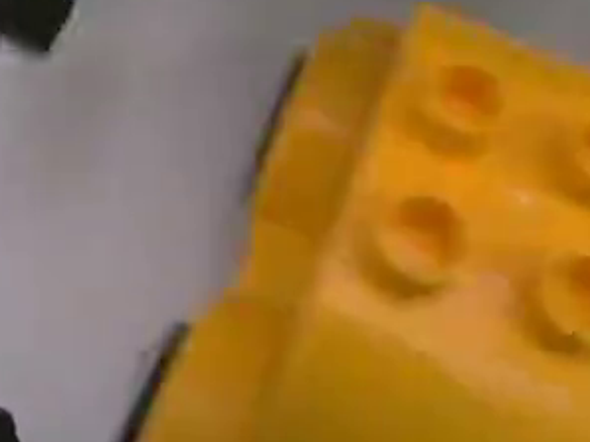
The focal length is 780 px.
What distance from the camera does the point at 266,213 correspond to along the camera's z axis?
11.9 cm

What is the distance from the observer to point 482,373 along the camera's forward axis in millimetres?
74

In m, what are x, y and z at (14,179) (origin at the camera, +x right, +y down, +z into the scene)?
(-0.047, -0.007, 0.138)

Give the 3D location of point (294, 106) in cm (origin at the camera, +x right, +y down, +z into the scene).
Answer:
(0.0, -1.7, 11.7)

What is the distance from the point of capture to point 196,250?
0.136 metres

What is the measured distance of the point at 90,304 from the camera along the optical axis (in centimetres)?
13.1

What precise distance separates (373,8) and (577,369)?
105 mm

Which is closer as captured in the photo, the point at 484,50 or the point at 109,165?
the point at 484,50

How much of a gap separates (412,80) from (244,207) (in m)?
0.060

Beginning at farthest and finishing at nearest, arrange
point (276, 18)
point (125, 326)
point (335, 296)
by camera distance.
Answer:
point (276, 18) → point (125, 326) → point (335, 296)

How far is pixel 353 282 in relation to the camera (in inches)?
3.02

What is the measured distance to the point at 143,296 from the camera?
13.3 cm

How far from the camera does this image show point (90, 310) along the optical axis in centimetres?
13.1

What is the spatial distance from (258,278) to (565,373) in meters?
0.051

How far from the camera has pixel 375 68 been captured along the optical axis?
0.386ft

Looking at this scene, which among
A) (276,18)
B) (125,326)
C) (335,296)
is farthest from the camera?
(276,18)

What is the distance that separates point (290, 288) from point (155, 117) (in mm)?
50

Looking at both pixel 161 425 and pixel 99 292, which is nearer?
pixel 161 425

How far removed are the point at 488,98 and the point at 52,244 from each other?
3.13 inches

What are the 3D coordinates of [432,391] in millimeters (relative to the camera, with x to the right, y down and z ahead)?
(13, 16, 74)

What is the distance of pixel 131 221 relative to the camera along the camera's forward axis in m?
0.137

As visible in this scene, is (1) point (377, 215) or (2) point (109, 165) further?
(2) point (109, 165)

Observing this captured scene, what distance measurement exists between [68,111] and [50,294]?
0.034 meters
